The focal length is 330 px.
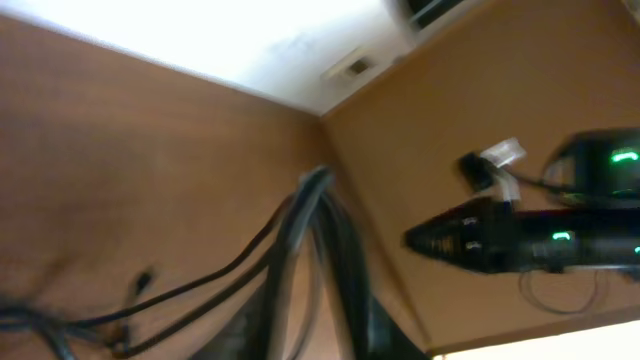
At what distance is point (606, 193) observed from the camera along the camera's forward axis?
0.273 m

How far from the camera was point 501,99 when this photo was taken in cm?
86.0

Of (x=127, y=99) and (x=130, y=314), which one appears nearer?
(x=130, y=314)

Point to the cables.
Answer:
[311, 200]

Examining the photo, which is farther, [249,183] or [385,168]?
[385,168]

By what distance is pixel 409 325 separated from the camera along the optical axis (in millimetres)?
902

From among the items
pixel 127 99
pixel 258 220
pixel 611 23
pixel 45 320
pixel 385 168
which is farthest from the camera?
pixel 385 168

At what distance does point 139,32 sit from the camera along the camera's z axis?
499 millimetres

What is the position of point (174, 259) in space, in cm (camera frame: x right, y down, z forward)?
(-18.9, 10.2, 41.7)

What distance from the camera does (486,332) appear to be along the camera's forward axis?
910 millimetres

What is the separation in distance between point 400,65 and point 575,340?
2.892ft

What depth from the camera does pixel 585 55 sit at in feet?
2.494

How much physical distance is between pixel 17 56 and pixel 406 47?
0.867 metres

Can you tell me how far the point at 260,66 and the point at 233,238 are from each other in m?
0.401

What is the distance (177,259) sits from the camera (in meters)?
0.421

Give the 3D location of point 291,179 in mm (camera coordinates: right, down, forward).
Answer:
(-67, -2, 753)

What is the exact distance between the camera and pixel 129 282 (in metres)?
0.359

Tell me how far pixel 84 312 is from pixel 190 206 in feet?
0.634
